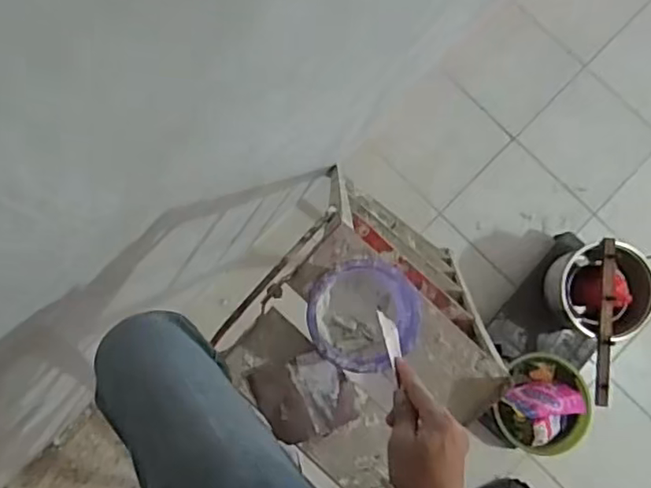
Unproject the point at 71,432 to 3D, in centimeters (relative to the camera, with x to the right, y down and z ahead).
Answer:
(-88.3, 65.5, 196.1)

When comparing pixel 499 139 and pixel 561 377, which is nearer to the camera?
pixel 561 377

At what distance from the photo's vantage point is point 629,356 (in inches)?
92.45

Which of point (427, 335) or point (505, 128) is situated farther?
point (505, 128)

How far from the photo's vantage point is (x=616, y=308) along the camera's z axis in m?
1.957

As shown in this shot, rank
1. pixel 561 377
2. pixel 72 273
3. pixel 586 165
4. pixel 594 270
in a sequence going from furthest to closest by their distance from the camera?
pixel 586 165 > pixel 594 270 > pixel 561 377 > pixel 72 273

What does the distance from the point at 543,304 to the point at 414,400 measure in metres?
1.648

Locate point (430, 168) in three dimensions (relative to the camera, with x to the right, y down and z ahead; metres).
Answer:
(0.389, -0.286, 2.284)

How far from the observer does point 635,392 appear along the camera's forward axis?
2.329 m

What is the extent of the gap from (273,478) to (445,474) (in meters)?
0.149

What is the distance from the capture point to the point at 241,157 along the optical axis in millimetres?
903

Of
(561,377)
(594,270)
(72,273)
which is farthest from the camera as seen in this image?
(594,270)

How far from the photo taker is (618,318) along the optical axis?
1.977 m

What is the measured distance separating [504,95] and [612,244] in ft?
2.346

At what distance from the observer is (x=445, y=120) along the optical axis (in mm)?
2285

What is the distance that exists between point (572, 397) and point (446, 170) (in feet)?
2.956

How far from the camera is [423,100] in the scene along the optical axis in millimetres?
2270

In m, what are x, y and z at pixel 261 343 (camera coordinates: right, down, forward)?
(-0.080, 0.123, 0.724)

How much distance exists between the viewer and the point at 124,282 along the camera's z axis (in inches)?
36.96

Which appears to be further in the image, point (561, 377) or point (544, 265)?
point (544, 265)

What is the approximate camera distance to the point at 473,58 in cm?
230.1

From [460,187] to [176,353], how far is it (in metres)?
1.836

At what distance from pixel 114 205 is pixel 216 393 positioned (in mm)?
235
